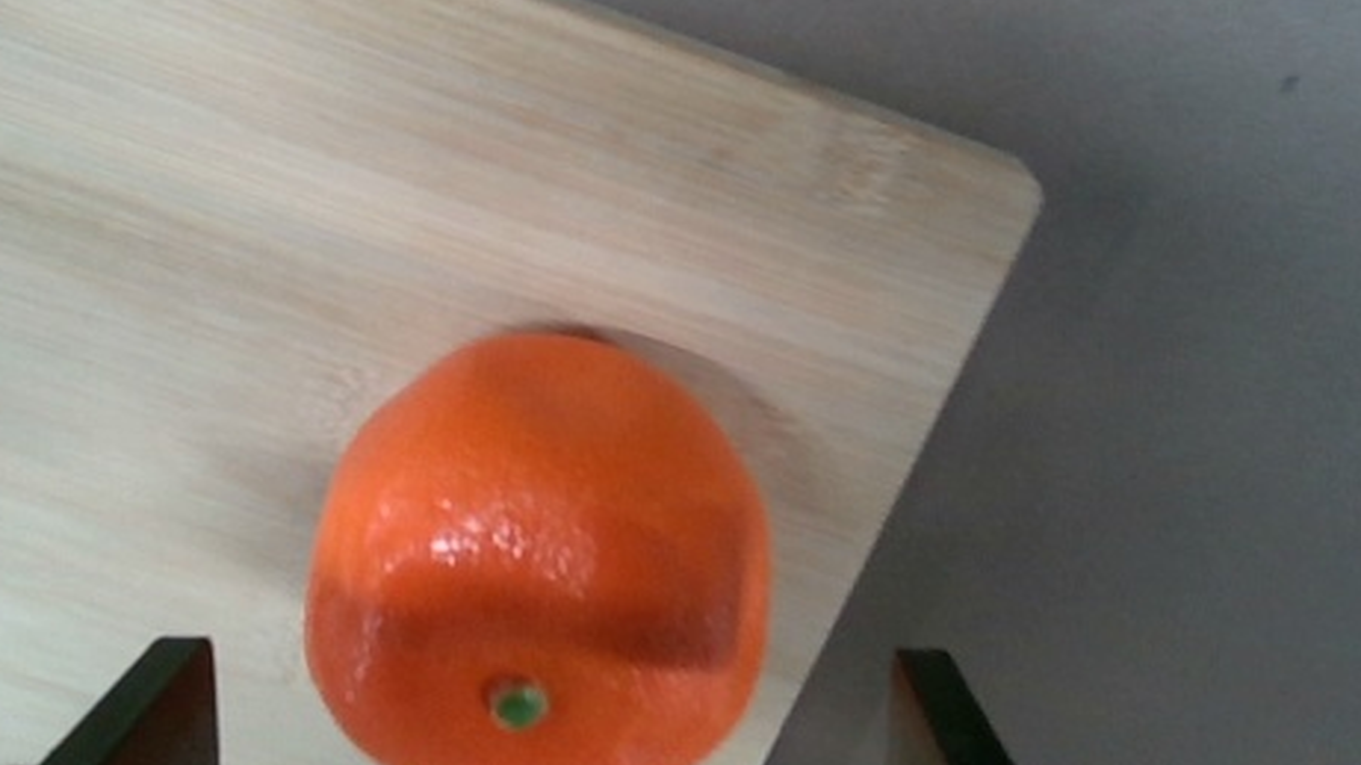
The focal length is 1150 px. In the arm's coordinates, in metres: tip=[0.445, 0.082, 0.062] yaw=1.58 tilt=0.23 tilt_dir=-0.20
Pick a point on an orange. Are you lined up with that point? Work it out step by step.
Orange: at (535, 627)
Going straight down, the gripper lands at: (554, 708)
Gap right in the image ≈ -0.003 m
Gap up in the image ≈ 0.013 m
Image right, in the arm's axes = (cos(yaw), sin(yaw)) = (cos(1.58), sin(1.58)) = (-0.009, 1.000)
Image up, in the arm's axes = (-sin(yaw), cos(yaw)) = (-1.000, -0.009)
Move = gap right * image right + gap up * image up = -0.003 * (-0.009, 1.000) + 0.013 * (-1.000, -0.009) = (-0.013, -0.003) m
New position = tip + move = (0.445, 0.082) + (-0.013, -0.003) = (0.432, 0.079) m
Distance to move = sqrt((-0.013)^2 + (-0.003)^2) = 0.013 m
Lined up (within 0.02 m)? 0.013 < 0.02, so yes
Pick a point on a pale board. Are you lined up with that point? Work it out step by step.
Pale board: at (95, 163)
Going straight down, the gripper lands at: (554, 708)
Gap right in the image ≈ -0.083 m
Gap up in the image ≈ 0.070 m
Image right, in the arm's axes = (cos(yaw), sin(yaw)) = (cos(1.58), sin(1.58)) = (-0.009, 1.000)
Image up, in the arm's axes = (-sin(yaw), cos(yaw)) = (-1.000, -0.009)
Move = gap right * image right + gap up * image up = -0.083 * (-0.009, 1.000) + 0.070 * (-1.000, -0.009) = (-0.069, -0.084) m
New position = tip + move = (0.445, 0.082) + (-0.069, -0.084) = (0.376, -0.002) m
Distance to move = sqrt((-0.069)^2 + (-0.084)^2) = 0.109 m
Lined up (within 0.02 m)? 0.109 >= 0.02, so no
